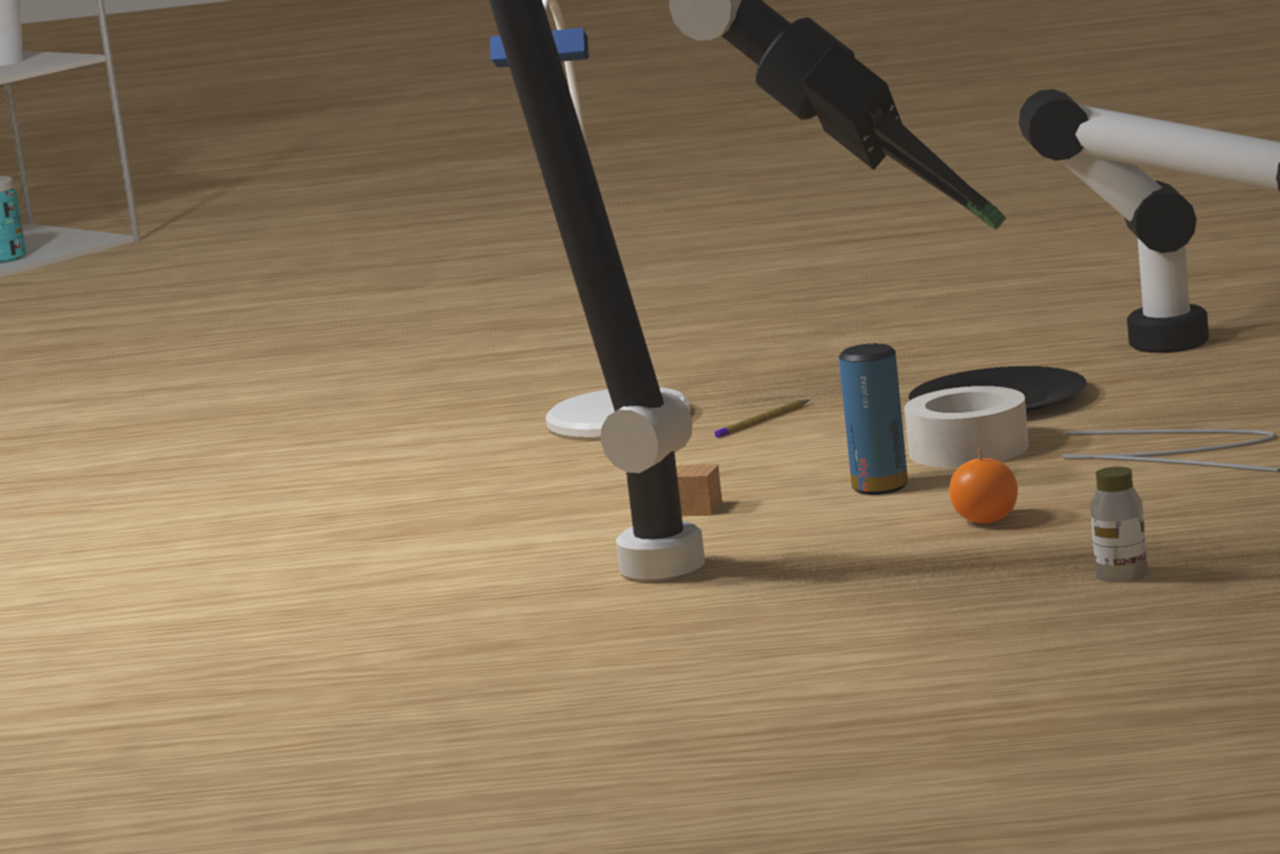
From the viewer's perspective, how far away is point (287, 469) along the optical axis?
3379 mm

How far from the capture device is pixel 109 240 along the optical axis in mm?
4708

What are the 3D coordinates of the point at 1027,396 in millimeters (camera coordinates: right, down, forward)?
(391, -31, 3311)

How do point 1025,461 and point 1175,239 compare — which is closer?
point 1025,461

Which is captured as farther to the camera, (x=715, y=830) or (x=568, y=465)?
(x=568, y=465)

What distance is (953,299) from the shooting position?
3.781 meters

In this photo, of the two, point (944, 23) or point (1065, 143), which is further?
point (944, 23)

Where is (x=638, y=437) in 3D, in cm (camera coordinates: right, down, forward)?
(-0.1, 0.9, 283.3)

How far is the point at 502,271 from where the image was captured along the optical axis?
166.19 inches

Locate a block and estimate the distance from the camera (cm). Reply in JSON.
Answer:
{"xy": [699, 489], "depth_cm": 303.9}

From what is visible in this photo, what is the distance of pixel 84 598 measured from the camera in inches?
118.64

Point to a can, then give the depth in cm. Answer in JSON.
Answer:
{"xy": [873, 418], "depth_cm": 302.4}

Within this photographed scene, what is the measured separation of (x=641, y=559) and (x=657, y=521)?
0.118 ft

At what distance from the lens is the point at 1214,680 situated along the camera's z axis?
97.20 inches

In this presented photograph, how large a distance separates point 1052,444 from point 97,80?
3663mm

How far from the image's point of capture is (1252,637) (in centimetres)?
255.2

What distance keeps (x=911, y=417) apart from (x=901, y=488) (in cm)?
10.0

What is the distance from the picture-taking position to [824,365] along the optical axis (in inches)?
139.67

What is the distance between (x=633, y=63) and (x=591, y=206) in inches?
120.57
